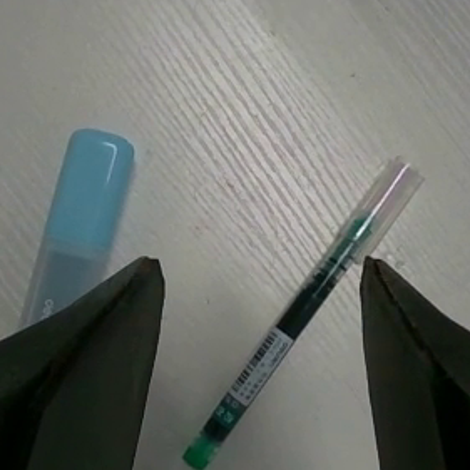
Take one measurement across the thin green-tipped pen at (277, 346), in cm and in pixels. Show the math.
Actual size ~ 14.2 cm
Opposite edges: (190, 467), (409, 166)
Size in the image = sqrt((409 - 190)**2 + (467 - 166)**2) = 372 px
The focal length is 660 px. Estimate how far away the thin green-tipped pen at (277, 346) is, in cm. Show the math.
Depth = focal length * actual size / size in the image = 660 * 14.2 / 372 = 25.2 cm
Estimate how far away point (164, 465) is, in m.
0.242
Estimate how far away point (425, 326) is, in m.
0.103
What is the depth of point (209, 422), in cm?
24.2
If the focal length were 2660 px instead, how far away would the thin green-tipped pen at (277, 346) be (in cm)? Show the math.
Depth = focal length * actual size / size in the image = 2660 * 14.2 / 372 = 101.5 cm
